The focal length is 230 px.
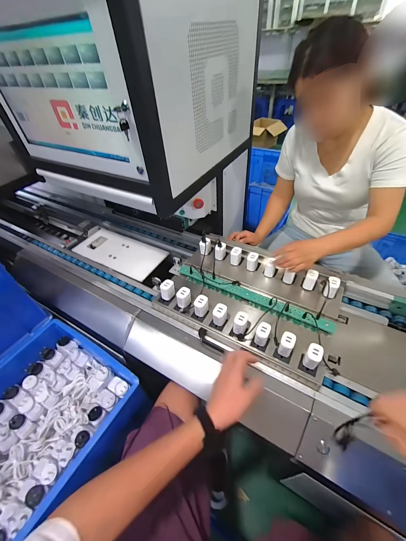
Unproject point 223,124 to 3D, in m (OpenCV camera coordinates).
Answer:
(0.068, -0.483, 0.772)

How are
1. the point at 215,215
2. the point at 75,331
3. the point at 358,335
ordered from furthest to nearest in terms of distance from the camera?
1. the point at 215,215
2. the point at 75,331
3. the point at 358,335

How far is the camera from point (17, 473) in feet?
1.928

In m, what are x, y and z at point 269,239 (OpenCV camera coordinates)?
(0.297, -0.141, 1.047)

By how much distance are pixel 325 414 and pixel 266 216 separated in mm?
700

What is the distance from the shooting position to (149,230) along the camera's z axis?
41.87 inches

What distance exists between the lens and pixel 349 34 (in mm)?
552

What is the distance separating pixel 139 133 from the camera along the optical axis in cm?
53.4

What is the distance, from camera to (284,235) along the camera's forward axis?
1.015 metres

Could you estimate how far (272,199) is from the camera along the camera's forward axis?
946 mm

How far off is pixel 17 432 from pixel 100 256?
60.3cm

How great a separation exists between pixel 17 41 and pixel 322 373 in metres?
1.051

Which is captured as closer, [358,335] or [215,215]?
[358,335]

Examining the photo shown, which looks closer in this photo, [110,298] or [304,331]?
[304,331]

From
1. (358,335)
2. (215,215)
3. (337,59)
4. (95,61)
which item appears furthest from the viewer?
(215,215)

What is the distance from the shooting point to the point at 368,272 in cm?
86.6

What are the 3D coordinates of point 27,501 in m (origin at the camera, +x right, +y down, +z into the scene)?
(-0.408, 0.536, 0.541)

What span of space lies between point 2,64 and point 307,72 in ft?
2.575

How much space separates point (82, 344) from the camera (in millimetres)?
804

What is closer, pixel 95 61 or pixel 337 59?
pixel 95 61

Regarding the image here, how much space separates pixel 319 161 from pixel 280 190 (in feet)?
0.567

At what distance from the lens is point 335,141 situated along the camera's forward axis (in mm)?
686

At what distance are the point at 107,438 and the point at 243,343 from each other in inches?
16.06
